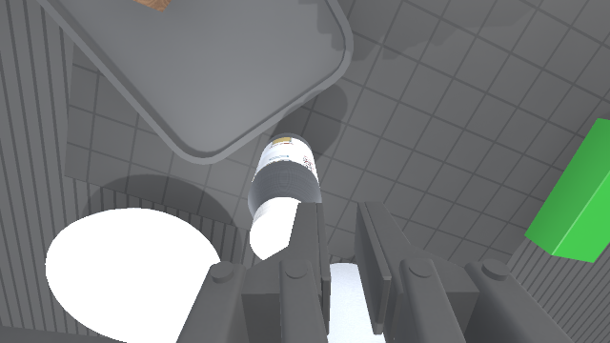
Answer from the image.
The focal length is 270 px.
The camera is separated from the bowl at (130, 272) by 10 inches.
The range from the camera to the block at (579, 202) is 9 inches.
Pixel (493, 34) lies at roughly 8 inches from the camera.
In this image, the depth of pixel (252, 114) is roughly 8 inches.
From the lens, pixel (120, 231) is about 10 inches away.
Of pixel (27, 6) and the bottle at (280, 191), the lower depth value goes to the bottle at (280, 191).
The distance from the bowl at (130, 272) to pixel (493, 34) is 15 inches.
